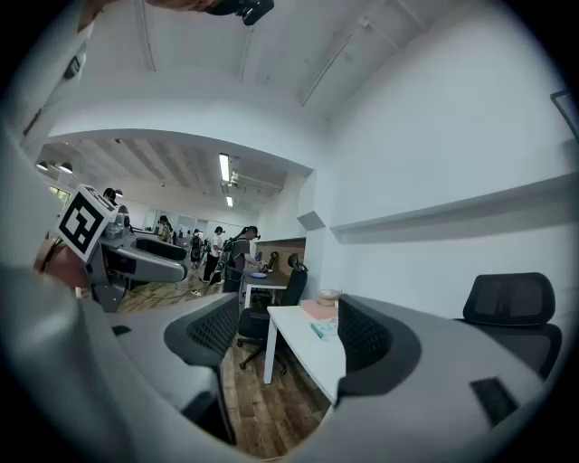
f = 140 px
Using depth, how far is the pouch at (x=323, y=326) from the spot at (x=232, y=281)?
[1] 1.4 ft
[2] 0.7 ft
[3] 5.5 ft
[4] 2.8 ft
[3]
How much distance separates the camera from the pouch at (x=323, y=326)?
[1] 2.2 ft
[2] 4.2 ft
[1]
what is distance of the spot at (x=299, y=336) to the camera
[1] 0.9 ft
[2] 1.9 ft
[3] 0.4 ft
[2]
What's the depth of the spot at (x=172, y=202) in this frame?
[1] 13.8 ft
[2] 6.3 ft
[1]
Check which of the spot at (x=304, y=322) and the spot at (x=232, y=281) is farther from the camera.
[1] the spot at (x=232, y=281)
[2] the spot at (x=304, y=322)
[1]
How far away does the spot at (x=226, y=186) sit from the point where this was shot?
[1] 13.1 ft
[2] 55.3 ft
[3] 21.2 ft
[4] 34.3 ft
[1]
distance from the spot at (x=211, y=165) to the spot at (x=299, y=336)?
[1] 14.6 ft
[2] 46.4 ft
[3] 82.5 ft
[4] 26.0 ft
[1]
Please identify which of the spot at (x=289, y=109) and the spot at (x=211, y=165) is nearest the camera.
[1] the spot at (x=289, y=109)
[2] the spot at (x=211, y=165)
[1]
